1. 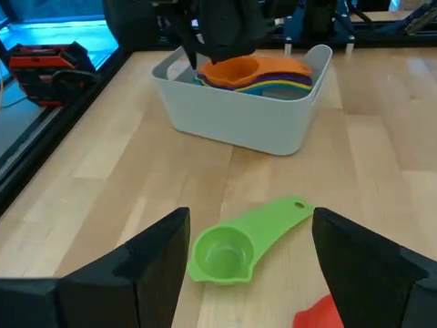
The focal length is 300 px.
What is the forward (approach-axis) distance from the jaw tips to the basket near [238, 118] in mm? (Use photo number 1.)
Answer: 230
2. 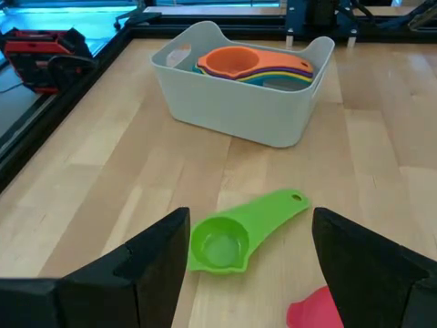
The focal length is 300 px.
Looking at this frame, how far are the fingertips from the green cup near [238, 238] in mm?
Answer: 150
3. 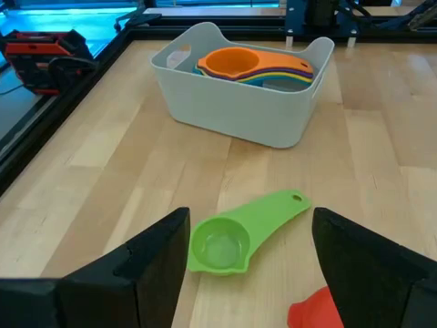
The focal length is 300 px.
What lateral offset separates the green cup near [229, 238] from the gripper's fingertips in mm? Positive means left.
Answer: +5
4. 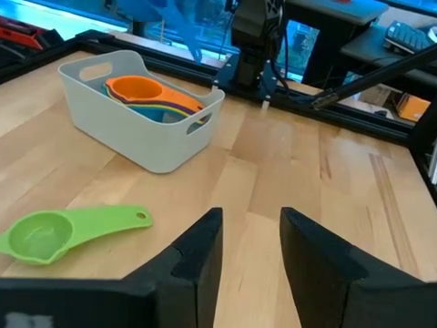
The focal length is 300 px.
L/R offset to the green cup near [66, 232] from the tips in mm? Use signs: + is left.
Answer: +157
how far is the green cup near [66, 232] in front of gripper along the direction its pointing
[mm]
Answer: 138
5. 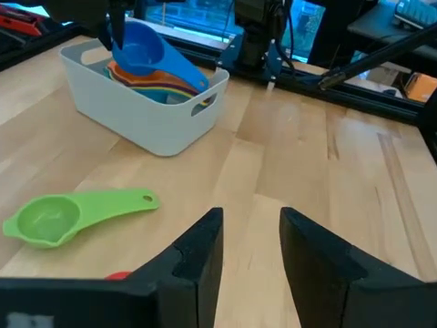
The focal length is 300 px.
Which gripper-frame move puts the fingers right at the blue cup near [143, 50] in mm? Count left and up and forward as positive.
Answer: +116, +67, +317
